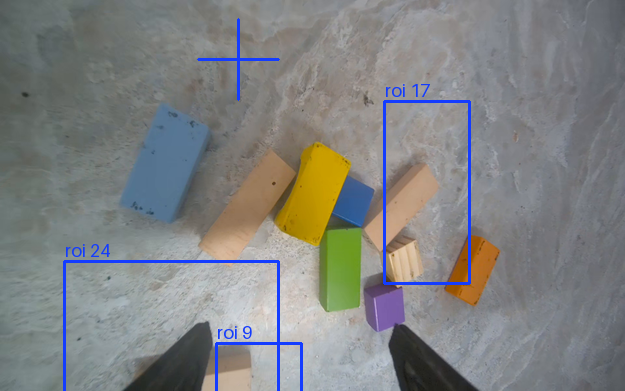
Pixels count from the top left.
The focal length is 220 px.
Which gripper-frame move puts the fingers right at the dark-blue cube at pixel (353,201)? Right: 4.1 cm, up: 1.8 cm, forward: 8.8 cm.
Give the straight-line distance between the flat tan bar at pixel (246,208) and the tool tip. About 8.0 cm.
